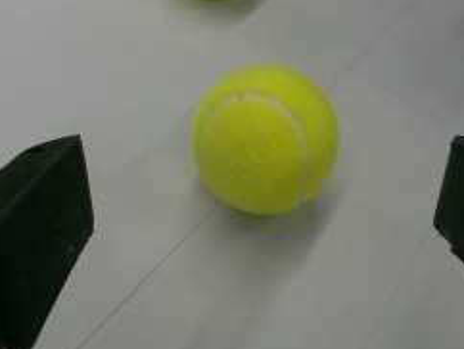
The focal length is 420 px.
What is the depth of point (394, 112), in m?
0.260
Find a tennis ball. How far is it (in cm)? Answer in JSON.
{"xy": [263, 125], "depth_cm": 16.1}
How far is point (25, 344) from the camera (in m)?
0.074
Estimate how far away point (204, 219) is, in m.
0.203
